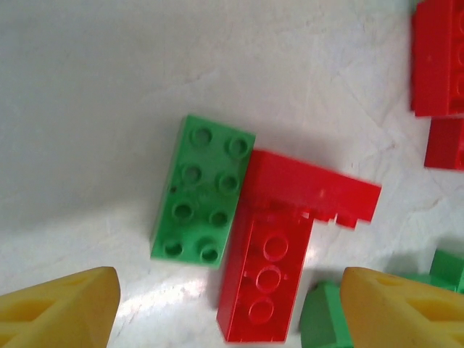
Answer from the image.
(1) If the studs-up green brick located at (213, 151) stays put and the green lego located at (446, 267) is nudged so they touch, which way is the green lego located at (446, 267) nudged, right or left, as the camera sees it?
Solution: left
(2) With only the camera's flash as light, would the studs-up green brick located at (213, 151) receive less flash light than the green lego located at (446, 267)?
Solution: no
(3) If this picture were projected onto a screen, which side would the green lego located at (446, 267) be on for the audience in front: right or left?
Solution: right
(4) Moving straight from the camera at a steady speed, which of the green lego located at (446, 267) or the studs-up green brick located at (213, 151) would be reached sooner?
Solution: the studs-up green brick
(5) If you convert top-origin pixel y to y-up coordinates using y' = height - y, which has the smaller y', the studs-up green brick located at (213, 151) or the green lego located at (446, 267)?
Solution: the green lego
